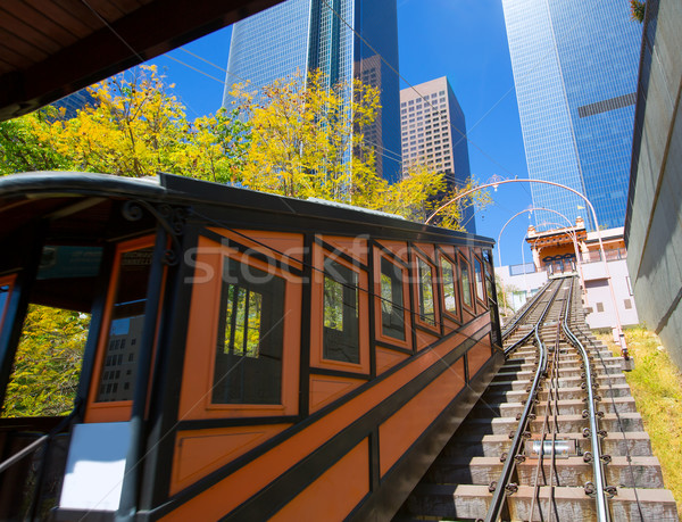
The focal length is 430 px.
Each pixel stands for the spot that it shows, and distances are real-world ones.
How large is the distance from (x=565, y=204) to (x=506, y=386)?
246ft

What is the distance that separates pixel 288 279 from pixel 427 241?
136 inches

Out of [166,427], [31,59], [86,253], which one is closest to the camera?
[166,427]

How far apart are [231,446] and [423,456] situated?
3203 millimetres

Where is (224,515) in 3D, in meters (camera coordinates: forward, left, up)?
(2.68, 0.73, -1.59)

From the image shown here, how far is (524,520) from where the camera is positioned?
4.36 m

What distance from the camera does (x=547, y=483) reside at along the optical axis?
4852 millimetres

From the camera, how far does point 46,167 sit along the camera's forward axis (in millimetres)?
10180

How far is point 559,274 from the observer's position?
155ft

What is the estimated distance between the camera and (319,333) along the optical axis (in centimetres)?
390

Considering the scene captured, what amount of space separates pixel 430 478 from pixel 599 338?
37.4 feet

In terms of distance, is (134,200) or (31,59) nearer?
(134,200)

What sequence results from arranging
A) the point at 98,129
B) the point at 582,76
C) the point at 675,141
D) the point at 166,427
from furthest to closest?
the point at 582,76
the point at 98,129
the point at 675,141
the point at 166,427

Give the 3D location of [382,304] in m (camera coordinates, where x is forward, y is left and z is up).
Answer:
(5.03, -0.49, -0.51)

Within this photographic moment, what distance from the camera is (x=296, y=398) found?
11.4 ft

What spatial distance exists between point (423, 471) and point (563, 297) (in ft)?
88.0

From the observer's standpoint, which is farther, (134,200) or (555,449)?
(555,449)

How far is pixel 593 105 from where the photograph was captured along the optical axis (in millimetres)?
61781

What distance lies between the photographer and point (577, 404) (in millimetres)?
6492

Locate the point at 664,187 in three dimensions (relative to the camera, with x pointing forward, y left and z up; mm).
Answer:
(8016, -6034, 1379)

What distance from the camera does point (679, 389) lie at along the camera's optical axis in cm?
798

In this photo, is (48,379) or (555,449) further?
(48,379)

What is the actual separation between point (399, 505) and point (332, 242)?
2891 mm
